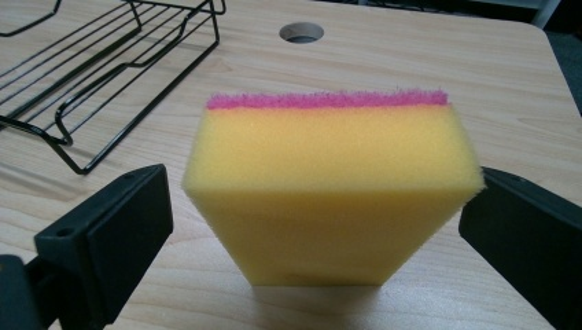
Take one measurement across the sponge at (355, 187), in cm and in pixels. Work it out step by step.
True size ~ 6.9 cm
Edge pixels: (186, 192), (482, 184)
Size in the image = sqrt((482 - 186)**2 + (192 - 184)**2) = 296 px
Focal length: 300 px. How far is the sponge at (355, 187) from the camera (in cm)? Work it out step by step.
Distance = focal length * true size / size in the image = 300 * 6.9 / 296 = 7.0 cm
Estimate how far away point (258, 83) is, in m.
0.27
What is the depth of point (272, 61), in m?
0.30
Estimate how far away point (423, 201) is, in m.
0.07
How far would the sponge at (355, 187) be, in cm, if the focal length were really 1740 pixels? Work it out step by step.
Distance = focal length * true size / size in the image = 1740 * 6.9 / 296 = 40.6 cm
